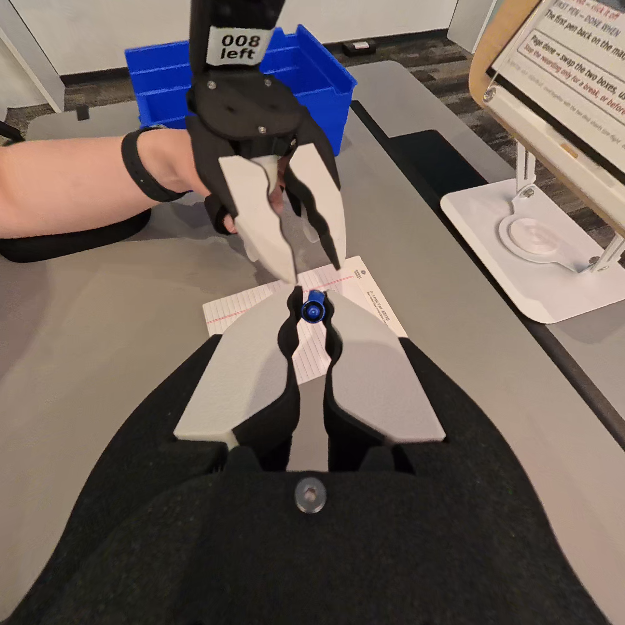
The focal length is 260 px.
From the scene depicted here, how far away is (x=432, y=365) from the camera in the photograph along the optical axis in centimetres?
8.3

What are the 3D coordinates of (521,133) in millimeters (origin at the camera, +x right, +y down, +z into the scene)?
(191, -164, 240)

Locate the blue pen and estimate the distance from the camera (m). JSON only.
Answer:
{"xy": [312, 309], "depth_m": 0.121}

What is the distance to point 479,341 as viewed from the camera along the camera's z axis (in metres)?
0.292

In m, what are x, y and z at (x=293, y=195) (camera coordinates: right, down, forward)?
(-0.016, -0.096, 0.217)

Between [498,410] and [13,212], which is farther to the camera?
[13,212]

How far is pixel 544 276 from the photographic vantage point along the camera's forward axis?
330mm

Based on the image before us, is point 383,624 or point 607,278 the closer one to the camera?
point 383,624

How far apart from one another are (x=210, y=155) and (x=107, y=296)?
24.4 centimetres

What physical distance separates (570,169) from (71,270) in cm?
52.9

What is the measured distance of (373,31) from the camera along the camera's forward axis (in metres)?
2.328

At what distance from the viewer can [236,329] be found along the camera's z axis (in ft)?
0.313

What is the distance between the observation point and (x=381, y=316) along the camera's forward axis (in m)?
0.303

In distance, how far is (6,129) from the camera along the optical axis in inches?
52.26

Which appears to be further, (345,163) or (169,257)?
(345,163)

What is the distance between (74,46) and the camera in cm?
181.0

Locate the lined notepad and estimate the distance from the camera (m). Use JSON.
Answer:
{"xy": [236, 302], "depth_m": 0.309}

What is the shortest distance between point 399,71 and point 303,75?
26.7cm

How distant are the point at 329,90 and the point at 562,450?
47.8 cm
